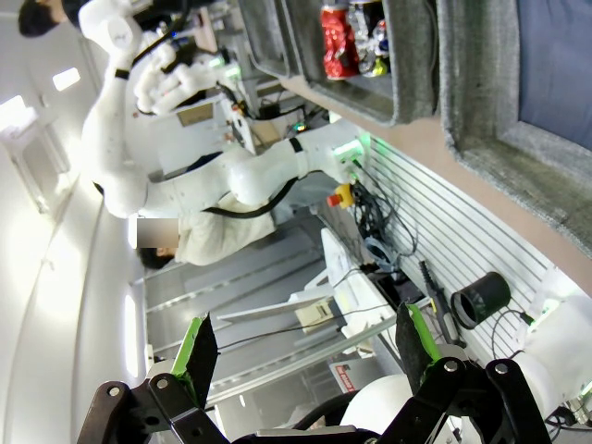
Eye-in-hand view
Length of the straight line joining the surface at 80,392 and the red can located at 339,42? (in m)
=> Approximately 2.35 m.
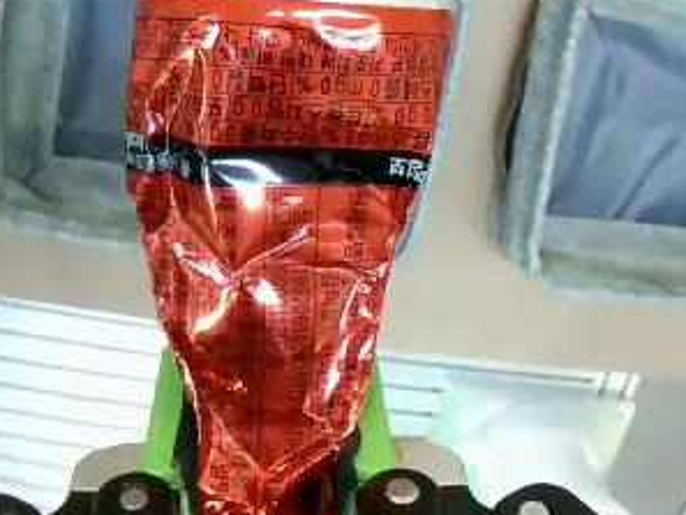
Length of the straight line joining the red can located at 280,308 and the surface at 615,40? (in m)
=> Approximately 0.55 m.
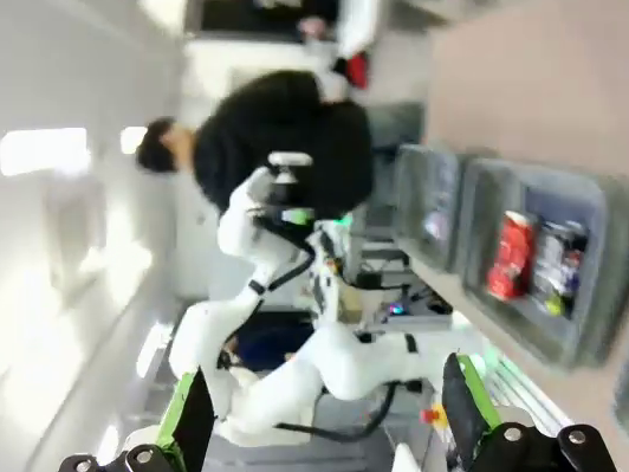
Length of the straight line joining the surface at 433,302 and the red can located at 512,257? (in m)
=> Approximately 2.32 m.
